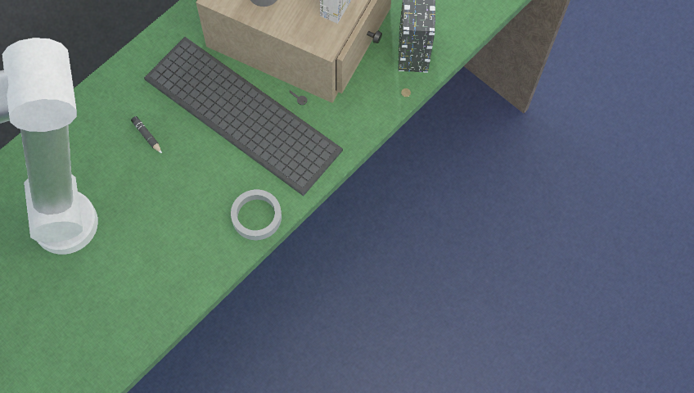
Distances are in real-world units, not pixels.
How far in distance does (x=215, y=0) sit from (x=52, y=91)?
0.611 meters

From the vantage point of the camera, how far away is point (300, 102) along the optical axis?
2.038m

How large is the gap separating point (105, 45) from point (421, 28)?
97.7 cm

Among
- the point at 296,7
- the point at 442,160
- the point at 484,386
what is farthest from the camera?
the point at 442,160

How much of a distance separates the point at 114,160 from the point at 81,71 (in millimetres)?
619

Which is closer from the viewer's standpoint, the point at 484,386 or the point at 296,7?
the point at 296,7

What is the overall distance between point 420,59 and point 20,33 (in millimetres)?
928

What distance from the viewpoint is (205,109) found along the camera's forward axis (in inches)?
79.33

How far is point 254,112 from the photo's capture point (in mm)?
2013

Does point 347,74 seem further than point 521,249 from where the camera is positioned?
No

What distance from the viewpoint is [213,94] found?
202.9cm

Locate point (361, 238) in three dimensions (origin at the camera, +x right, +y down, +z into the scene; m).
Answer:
(0.041, 0.122, 2.799)

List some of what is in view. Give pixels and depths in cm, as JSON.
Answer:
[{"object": "marker", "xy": [146, 133], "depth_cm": 199.3}]

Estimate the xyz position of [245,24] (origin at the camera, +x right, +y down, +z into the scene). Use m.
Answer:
(-0.201, -0.341, 1.921)

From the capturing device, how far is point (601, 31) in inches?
121.14

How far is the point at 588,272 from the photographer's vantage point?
276.6 centimetres

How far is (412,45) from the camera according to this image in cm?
197.5

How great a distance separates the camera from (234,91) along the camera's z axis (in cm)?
203.2
